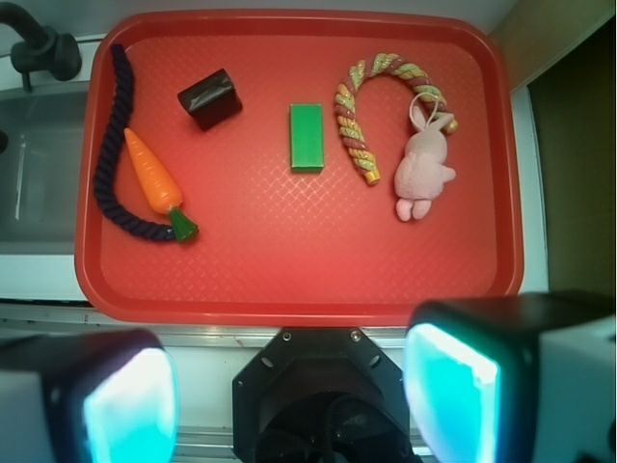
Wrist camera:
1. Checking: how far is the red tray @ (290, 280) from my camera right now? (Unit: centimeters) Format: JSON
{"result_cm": 28.7}
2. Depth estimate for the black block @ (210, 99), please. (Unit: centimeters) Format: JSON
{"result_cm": 26.1}
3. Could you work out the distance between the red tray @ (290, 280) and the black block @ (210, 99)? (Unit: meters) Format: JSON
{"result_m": 0.169}
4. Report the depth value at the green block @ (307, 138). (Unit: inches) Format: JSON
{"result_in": 11.1}
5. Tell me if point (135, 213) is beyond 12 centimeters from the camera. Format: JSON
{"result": true}
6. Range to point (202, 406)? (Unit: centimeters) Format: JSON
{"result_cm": 27.9}
